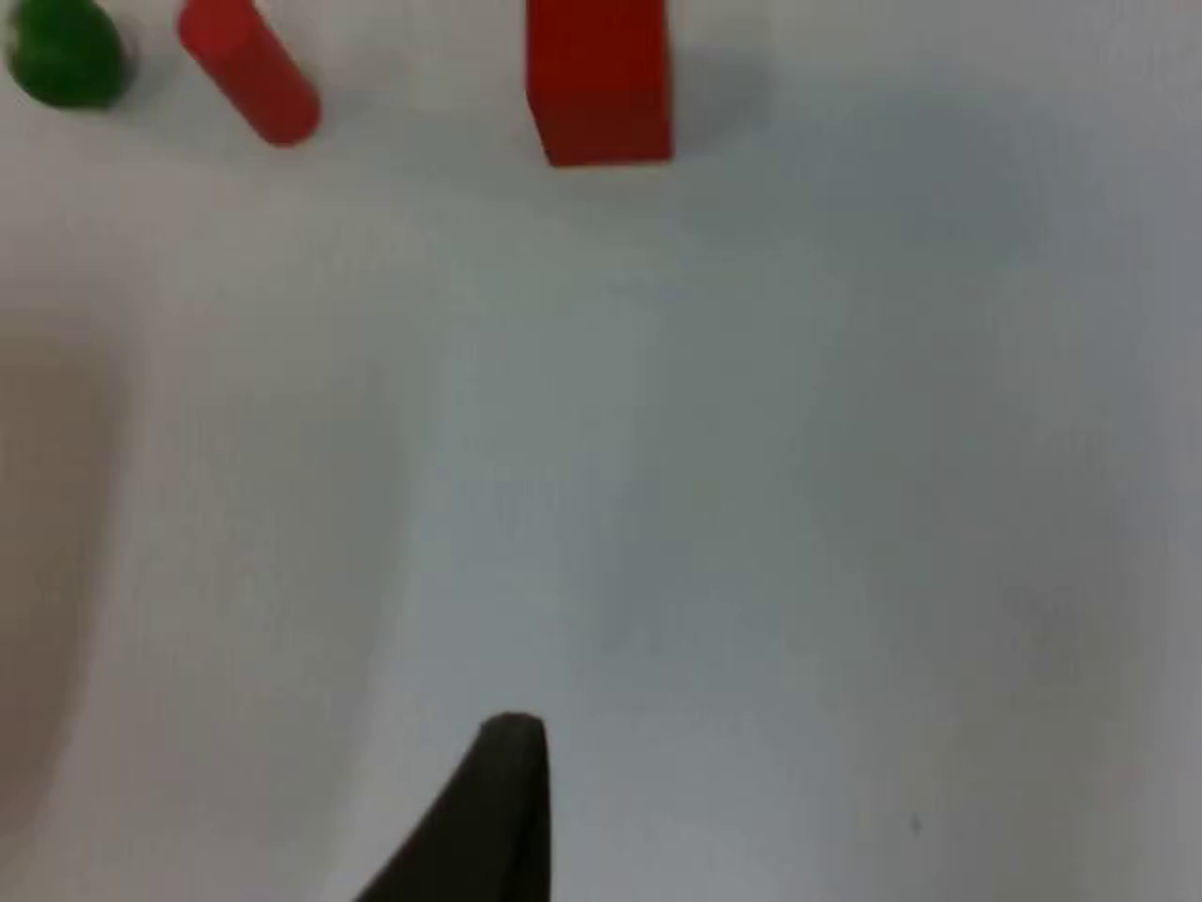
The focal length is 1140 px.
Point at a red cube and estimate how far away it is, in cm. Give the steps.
Pixel: (601, 79)
Edges: (526, 83), (671, 83)
Size in pixels = 671 - 526 = 145 px
Real size ≈ 4.9 cm
Distance from the camera = focal length · real size / size in pixels = 1140 · 4.9 / 145 = 38.5 cm
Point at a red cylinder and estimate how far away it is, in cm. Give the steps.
Pixel: (248, 72)
Edges: (218, 88), (280, 45)
Size in pixels = √((280 - 218)² + (88 - 45)²) = 75 px
Real size ≈ 2.7 cm
Distance from the camera = focal length · real size / size in pixels = 1140 · 2.7 / 75 = 41.0 cm
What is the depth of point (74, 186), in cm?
46.0
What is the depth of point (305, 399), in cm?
42.5
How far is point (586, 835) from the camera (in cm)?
37.8
